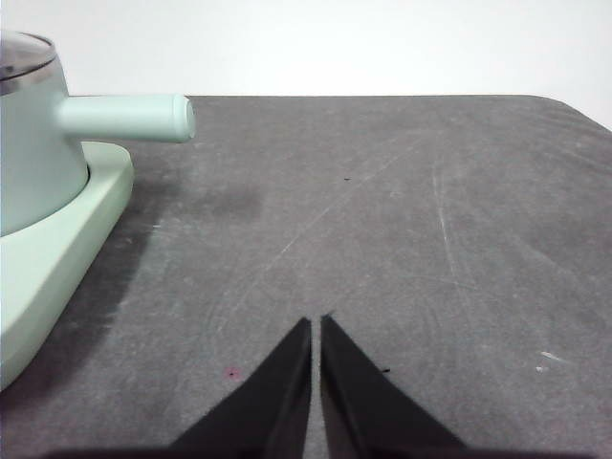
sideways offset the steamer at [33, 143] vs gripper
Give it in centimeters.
Best guess: 17.0 cm to the left.
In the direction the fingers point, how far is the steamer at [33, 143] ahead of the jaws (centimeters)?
About 15.9 cm along the axis.
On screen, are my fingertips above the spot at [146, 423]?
Yes.
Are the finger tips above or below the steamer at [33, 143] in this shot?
The finger tips appear below the steamer at [33, 143] in the shot.
